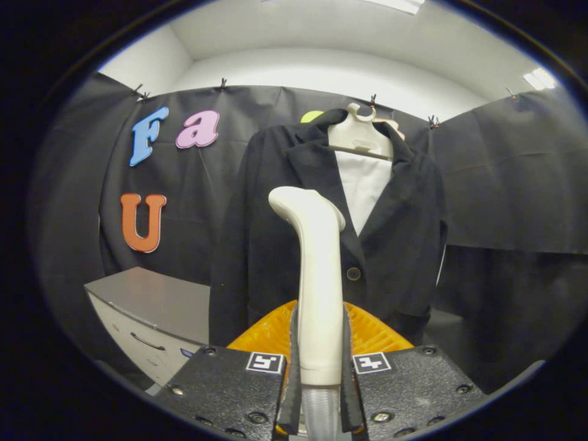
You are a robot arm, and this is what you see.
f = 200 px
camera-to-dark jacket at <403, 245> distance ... 29 cm
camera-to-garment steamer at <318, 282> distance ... 11 cm
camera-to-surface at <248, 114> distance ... 76 cm
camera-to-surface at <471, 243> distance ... 53 cm
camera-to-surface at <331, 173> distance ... 30 cm
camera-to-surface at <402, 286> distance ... 27 cm
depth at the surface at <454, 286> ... 64 cm
